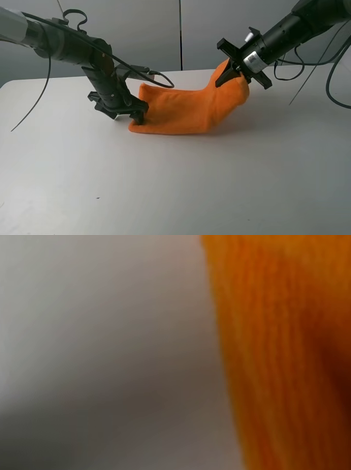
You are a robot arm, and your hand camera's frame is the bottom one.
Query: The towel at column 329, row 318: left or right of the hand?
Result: right
